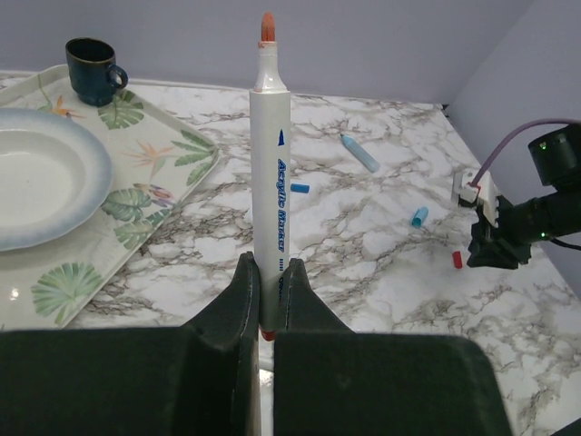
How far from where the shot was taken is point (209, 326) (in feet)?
0.260

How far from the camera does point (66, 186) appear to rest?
17.66 inches

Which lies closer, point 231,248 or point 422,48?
point 231,248

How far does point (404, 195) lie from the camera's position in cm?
68.0

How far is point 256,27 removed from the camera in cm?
62.5

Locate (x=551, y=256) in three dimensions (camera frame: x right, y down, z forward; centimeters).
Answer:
(55.0, 7.3, 74.8)

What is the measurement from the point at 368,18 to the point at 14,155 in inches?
24.64

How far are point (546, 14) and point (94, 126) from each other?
0.900 metres

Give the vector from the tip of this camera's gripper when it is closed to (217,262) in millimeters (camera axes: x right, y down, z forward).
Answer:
(-96, 36, 331)

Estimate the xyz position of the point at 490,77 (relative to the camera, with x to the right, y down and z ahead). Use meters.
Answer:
(0.479, -0.350, 0.852)

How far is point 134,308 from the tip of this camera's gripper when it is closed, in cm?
33.1

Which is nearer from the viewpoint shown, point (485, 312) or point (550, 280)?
point (485, 312)

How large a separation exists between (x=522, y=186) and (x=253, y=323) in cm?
89.9

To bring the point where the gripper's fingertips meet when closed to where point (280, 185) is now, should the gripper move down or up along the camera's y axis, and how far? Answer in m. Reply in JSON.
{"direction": "up", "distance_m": 0.030}

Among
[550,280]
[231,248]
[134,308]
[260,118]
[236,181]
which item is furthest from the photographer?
[550,280]

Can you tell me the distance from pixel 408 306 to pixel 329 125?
39.1 cm

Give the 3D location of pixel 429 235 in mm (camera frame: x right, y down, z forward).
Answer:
(247, 24, 639)

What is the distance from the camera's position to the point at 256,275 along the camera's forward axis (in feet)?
0.396

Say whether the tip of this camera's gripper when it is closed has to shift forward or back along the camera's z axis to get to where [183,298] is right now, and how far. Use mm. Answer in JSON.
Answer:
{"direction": "forward", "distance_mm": 290}

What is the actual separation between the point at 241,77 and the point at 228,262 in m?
0.404

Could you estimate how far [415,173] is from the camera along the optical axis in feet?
2.390

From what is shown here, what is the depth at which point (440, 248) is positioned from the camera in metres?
0.631

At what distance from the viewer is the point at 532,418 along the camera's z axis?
497mm

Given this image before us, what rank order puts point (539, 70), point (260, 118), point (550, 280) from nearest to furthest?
point (260, 118)
point (550, 280)
point (539, 70)

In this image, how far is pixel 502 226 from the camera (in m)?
0.483

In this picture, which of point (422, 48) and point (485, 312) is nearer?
point (485, 312)

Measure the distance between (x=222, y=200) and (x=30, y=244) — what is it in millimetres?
247
